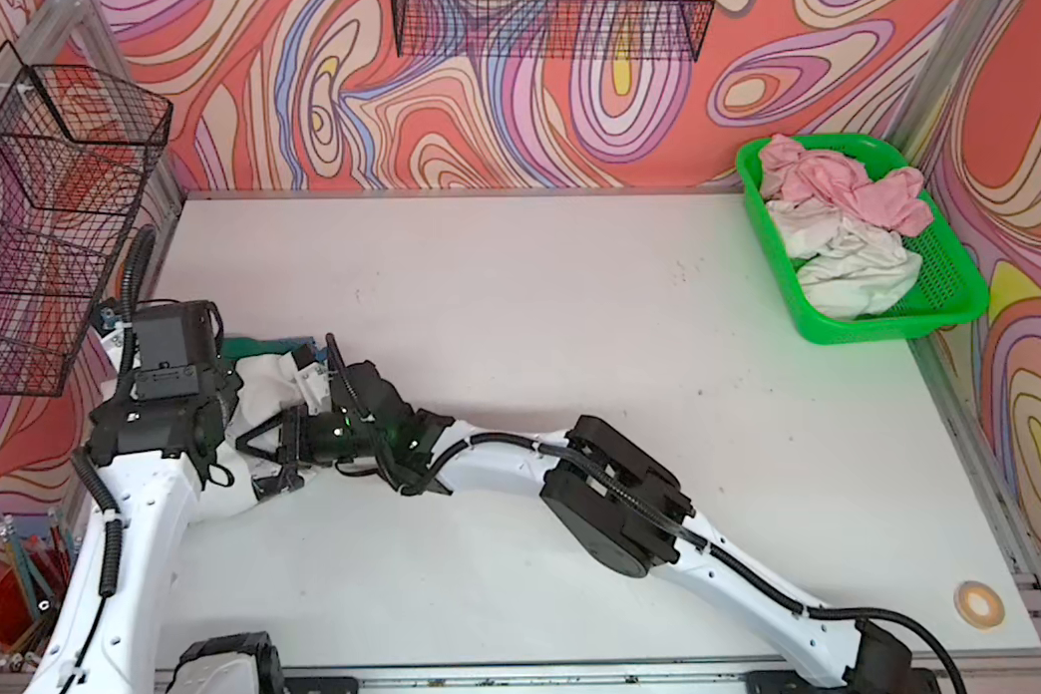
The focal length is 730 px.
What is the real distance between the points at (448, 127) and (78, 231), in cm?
55.4
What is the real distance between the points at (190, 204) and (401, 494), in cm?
71.4
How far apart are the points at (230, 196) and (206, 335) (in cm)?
69.4
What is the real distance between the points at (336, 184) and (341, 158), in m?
0.055
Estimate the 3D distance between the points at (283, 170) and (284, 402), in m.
0.488
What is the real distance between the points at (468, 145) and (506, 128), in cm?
7.2
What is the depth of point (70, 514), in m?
0.932
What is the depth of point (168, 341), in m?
0.605
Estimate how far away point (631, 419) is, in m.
0.971
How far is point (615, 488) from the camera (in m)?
0.686
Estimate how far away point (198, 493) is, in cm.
55.6
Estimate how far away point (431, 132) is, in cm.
119.7
